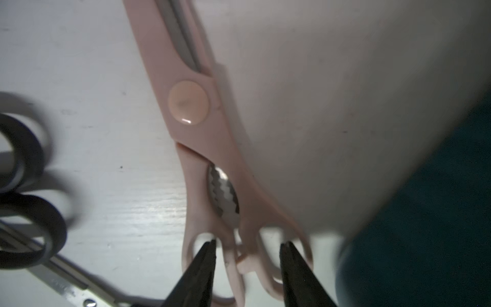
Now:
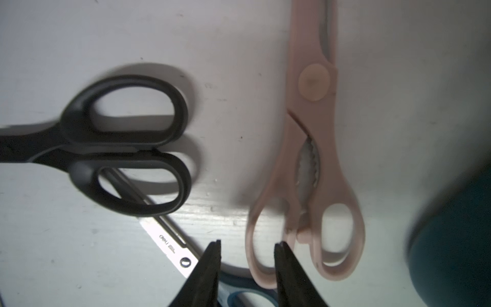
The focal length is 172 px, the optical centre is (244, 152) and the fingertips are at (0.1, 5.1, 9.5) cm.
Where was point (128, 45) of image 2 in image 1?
out of view
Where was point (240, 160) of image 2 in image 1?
[128, 191]
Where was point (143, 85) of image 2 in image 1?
out of view
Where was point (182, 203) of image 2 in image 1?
[61, 247]
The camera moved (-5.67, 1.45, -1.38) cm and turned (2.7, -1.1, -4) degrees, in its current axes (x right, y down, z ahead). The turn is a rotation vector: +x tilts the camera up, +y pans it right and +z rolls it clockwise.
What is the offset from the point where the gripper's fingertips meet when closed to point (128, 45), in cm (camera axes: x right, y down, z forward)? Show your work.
Same point in image 1: out of view, so can't triangulate
Depth by eye ≈ 8.6 cm
Right of the camera ≈ -5.9 cm
Down from the camera ≈ -5.0 cm
Offset = (right, down, depth) − fingertips = (-5.9, -5.0, 8.6) − (0.1, 5.1, 9.5) = (-6.0, -10.1, -0.9) cm
Between the fingers? no
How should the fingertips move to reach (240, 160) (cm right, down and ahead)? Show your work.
Same point in image 1: (128, 191)
Lens distortion: small
With the camera's turn undone = (128, 191) rotated by (-2.7, 1.1, 4) degrees = (129, 191)
Parallax in x = 129 − 240 = -111 px
Pixels from centre = 129 − 244 = -115 px
Depth = (focal length × move right − pixels from centre × move ahead) ÷ parallax = (172 × (-5.67) − (-115) × (-1.38)) ÷ (-111) = (-975.24 − 158.7) ÷ (-111) = -1133.94 ÷ (-111) = 10.2 cm
Right of the camera = (x − centre x) × depth ÷ focal length = (240 − 244) × 10.2 ÷ 172 = -0.2 cm
Down from the camera = (y − centre y) × depth ÷ focal length = (160 − 152) × 10.2 ÷ 172 = 0.5 cm
Offset = (right, down, depth) − fingertips = (-0.2, 0.5, 10.2) − (0.1, 5.1, 9.5) = (-0.3, -4.6, 0.7) cm
Between the fingers? no
